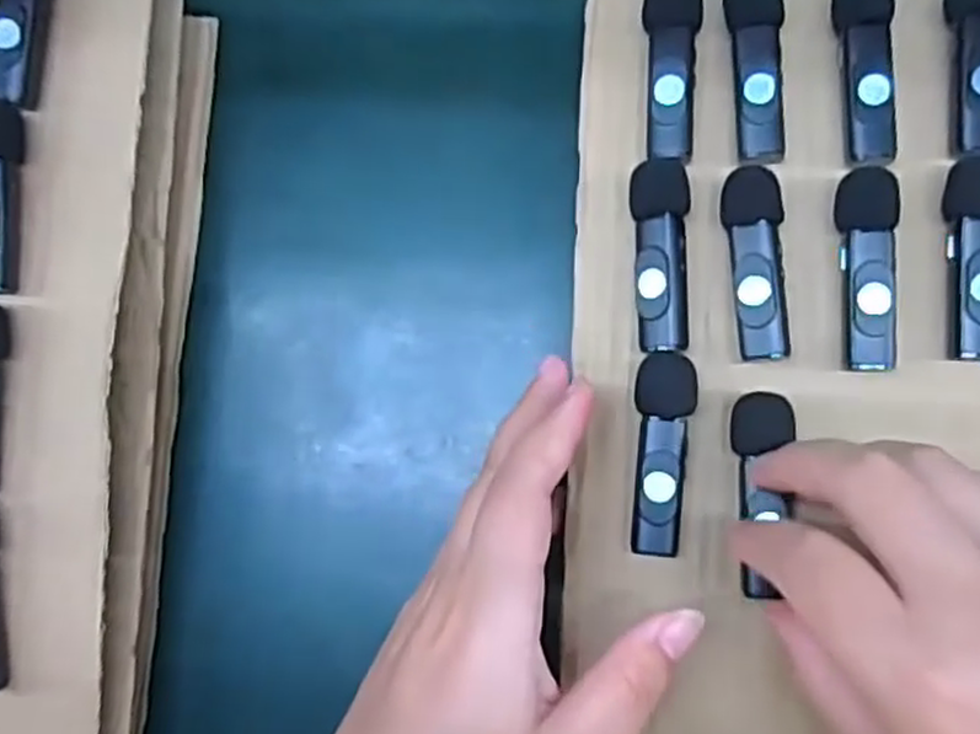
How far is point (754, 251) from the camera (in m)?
0.283
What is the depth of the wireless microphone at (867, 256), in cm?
28.8
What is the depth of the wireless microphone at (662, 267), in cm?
29.5
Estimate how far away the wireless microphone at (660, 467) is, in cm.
28.8
